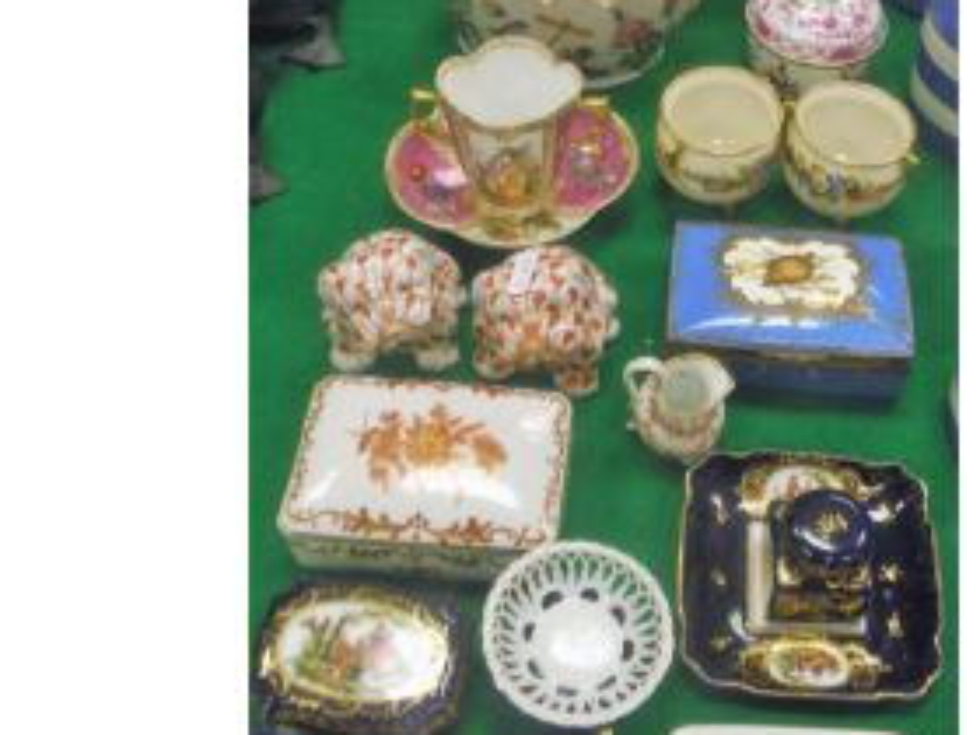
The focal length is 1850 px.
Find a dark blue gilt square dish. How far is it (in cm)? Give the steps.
Position in the image: (810, 579)
Opposite edges: (684, 516), (939, 645)
Size in pixels = sqrt((939 - 684)**2 + (645 - 516)**2) = 286 px
Actual size ~ 12.0 cm
Depth = focal length * actual size / size in pixels = 1850 * 12.0 / 286 = 77.6 cm
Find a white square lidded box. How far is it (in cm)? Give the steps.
Position in the image: (425, 477)
Opposite edges: (281, 498), (565, 463)
Size in pixels = sqrt((565 - 281)**2 + (498 - 463)**2) = 286 px
Actual size ~ 12.0 cm
Depth = focal length * actual size / size in pixels = 1850 * 12.0 / 286 = 77.6 cm
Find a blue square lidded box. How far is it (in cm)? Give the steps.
Position in the image: (796, 306)
Opposite edges: (670, 274), (911, 337)
Size in pixels = sqrt((911 - 670)**2 + (337 - 274)**2) = 249 px
Actual size ~ 11.5 cm
Depth = focal length * actual size / size in pixels = 1850 * 11.5 / 249 = 85.4 cm
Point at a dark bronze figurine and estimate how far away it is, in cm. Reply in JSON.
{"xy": [285, 22], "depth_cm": 96.3}
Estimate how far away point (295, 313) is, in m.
0.89
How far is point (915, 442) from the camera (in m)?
0.85
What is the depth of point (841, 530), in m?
0.75
